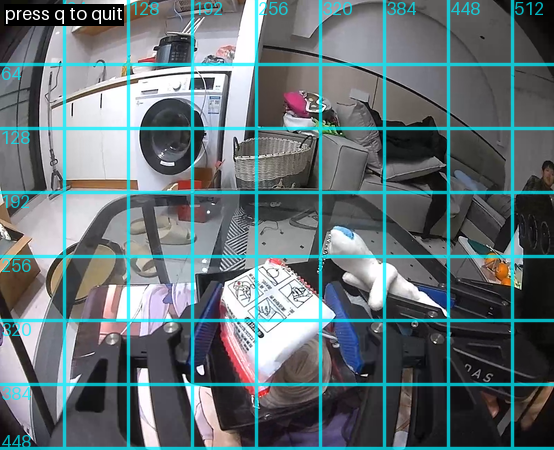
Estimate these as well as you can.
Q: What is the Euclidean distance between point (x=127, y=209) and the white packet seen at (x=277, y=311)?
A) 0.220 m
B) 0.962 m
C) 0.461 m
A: C) 0.461 m
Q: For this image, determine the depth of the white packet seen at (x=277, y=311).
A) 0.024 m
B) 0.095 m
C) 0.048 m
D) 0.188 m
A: B) 0.095 m
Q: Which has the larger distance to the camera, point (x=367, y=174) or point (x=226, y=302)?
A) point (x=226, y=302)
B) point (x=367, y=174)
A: B) point (x=367, y=174)
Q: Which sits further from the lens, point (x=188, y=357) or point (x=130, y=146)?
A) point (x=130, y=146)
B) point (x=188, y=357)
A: A) point (x=130, y=146)
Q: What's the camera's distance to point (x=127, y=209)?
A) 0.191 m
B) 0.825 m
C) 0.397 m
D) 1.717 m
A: C) 0.397 m
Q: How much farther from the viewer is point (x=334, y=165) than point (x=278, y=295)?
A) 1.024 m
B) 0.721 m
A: A) 1.024 m
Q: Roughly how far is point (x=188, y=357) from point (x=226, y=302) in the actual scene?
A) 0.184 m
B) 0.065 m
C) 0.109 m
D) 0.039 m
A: D) 0.039 m
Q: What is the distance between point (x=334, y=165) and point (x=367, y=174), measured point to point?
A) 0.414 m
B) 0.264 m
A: B) 0.264 m
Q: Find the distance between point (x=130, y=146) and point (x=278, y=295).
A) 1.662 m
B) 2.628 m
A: A) 1.662 m
